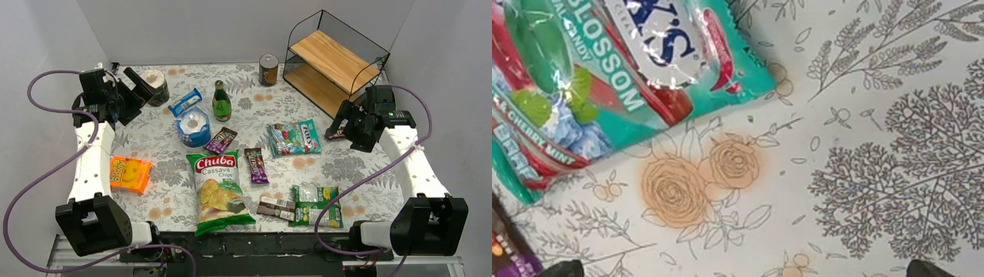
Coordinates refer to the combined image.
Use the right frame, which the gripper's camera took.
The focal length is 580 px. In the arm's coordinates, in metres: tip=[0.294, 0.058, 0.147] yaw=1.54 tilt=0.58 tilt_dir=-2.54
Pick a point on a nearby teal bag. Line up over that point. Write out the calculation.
Nearby teal bag: pixel (580, 18)
Going straight down, the gripper lands at: (852, 131)
Gap right in the image ≈ -0.124 m
Gap up in the image ≈ 0.048 m
Image right, in the arm's axes = (cos(yaw), sin(yaw)) = (cos(1.54), sin(1.54)) = (0.031, 1.000)
Image up, in the arm's axes = (-sin(yaw), cos(yaw)) = (-1.000, 0.031)
Move = gap right · image right + gap up · image up = -0.124 · (0.031, 1.000) + 0.048 · (-1.000, 0.031) = (-0.052, -0.123) m
Target = tip + move = (0.294, 0.058) + (-0.052, -0.123) = (0.242, -0.065) m
Length of the move = √((-0.052)² + (-0.123)²) = 0.134 m
Lined up to begin with (within 0.02 m)? 0.134 ≥ 0.02, so no
